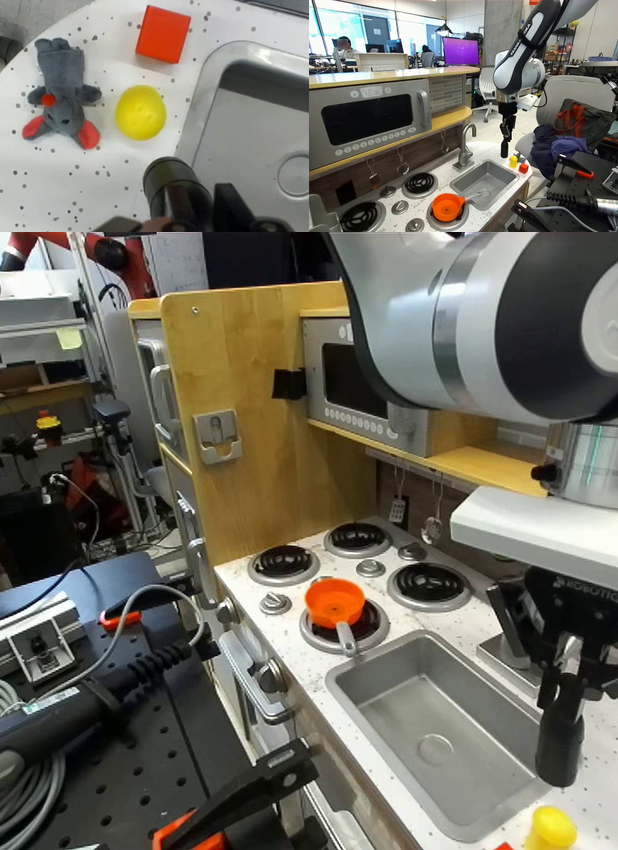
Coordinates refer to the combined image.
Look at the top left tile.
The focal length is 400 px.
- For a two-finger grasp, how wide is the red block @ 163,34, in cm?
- 2.8 centimetres.
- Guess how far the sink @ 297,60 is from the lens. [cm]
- 27.9 centimetres.
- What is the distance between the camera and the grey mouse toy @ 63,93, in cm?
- 25.0 centimetres.
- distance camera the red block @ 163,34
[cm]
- 25.2 centimetres.
